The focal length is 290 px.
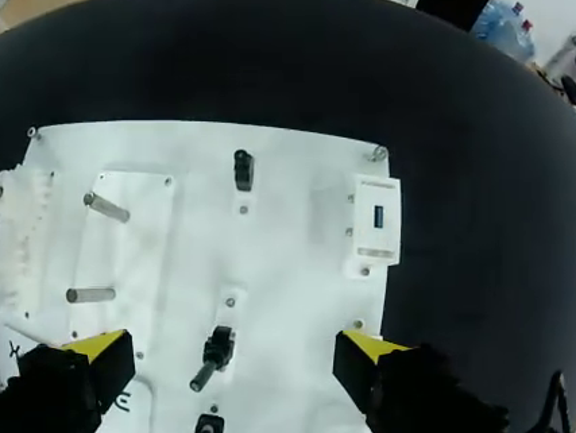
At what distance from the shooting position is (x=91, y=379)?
0.183ft

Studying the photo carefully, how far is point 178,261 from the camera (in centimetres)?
16.2

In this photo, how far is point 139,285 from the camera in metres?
0.151

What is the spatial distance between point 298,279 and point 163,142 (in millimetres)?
129

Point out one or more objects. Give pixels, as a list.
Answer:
- short black cable plug (215, 360)

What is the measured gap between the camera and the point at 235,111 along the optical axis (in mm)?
197

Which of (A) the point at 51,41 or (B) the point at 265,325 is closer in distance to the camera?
(B) the point at 265,325

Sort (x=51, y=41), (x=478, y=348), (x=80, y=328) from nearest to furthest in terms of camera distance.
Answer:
1. (x=80, y=328)
2. (x=478, y=348)
3. (x=51, y=41)

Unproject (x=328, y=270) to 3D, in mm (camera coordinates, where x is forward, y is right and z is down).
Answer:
(168, 25, 32)

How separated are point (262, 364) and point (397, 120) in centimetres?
20.1

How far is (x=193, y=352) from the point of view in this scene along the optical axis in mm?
150

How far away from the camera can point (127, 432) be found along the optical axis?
0.128 meters

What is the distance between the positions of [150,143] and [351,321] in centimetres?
17.8

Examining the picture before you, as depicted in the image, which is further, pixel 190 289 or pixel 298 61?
pixel 298 61

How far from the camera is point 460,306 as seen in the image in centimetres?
17.8

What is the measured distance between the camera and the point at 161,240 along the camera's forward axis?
0.523 feet

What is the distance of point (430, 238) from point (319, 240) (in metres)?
0.086

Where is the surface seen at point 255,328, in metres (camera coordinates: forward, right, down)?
(0.157, -0.018, 0.065)
